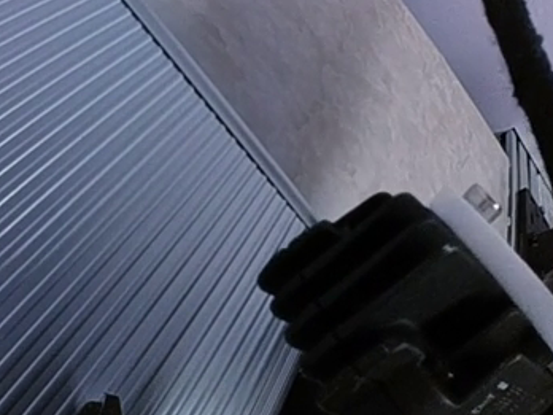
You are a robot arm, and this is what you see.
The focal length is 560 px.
**Question:** For my depth test, please say which of the surface at [399, 237] and the surface at [132, 5] is the farther object. Answer in a sentence.
**Answer:** Between the surface at [399, 237] and the surface at [132, 5], the one lying at greater depth is the surface at [132, 5].

**Question:** For my depth test, please say which of the surface at [480, 242] and the surface at [46, 345] is the farther object. Answer in a sentence.
**Answer:** Between the surface at [480, 242] and the surface at [46, 345], the one lying at greater depth is the surface at [46, 345].

**Question:** For my depth test, please say which of the surface at [226, 355] and the surface at [247, 239] is the farther object. Answer in a sentence.
**Answer:** Between the surface at [226, 355] and the surface at [247, 239], the one lying at greater depth is the surface at [247, 239].

**Question:** Report the depth value at the surface at [448, 366]. I need it in centimeters. Tell me briefly.
**Answer:** The depth of the surface at [448, 366] is 6.6 cm.

